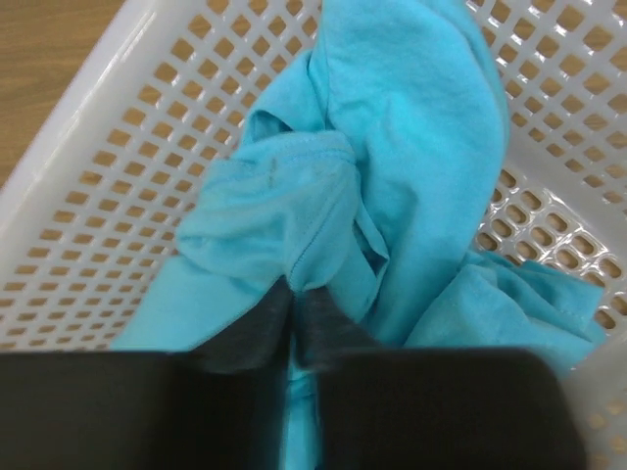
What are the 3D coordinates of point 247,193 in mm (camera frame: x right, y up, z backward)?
(-27, 18, -150)

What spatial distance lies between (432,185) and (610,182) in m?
0.08

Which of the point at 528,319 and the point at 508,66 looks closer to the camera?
the point at 528,319

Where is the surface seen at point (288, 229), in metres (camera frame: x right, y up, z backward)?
(-0.010, 0.004, -0.136)

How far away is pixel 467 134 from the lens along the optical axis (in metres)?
0.14

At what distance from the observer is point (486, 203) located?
0.490ft

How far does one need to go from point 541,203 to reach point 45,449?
213 mm

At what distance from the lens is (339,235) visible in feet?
0.46

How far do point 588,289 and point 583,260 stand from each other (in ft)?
0.17

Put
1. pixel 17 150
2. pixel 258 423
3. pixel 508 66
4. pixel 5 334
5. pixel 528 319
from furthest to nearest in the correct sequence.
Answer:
pixel 17 150 > pixel 5 334 > pixel 508 66 > pixel 528 319 > pixel 258 423

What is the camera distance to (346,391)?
3.2 cm

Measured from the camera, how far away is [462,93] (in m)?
0.14

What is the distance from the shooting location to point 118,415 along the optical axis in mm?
31

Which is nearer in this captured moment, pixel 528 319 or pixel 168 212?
pixel 528 319

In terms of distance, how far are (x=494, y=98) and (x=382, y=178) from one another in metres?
0.05

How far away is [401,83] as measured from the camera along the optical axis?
0.15 metres

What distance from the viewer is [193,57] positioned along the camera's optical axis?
5.63 inches

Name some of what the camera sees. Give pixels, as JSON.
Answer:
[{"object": "white mesh basket", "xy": [108, 165]}]
